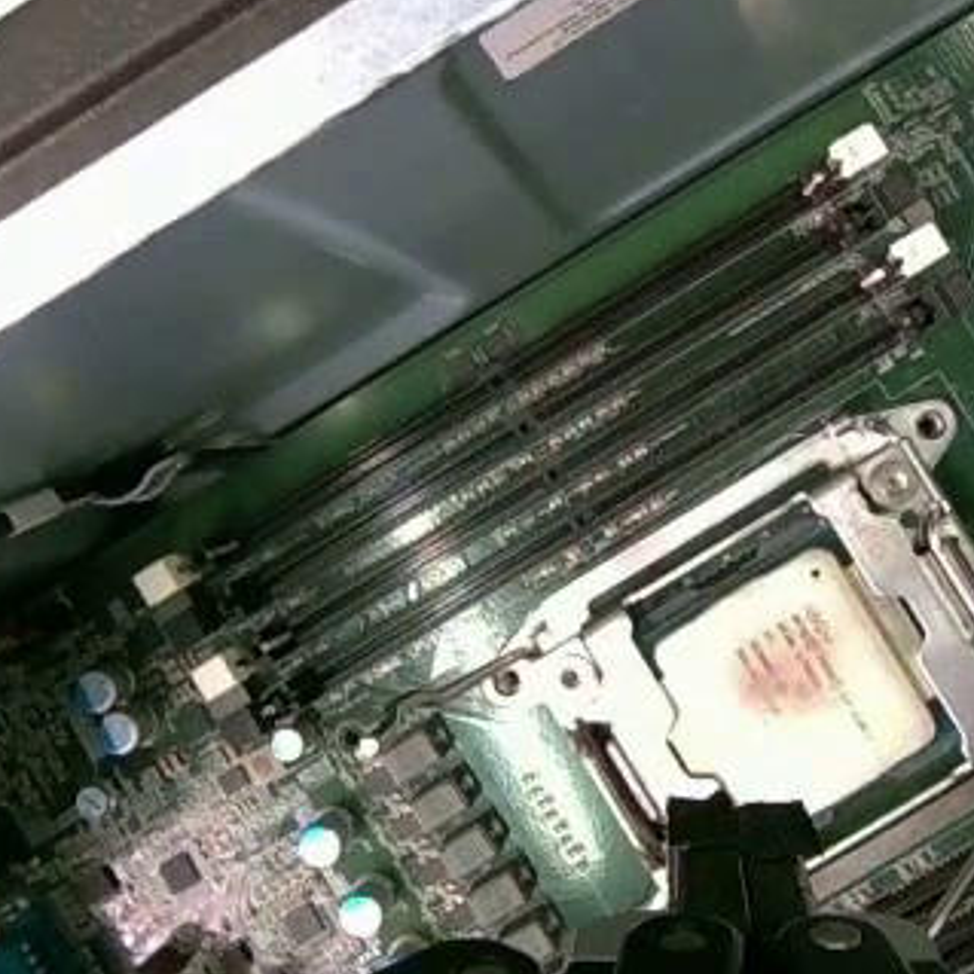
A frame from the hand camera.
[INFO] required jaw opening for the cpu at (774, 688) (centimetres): 4.4
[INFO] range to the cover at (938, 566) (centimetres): 22.1
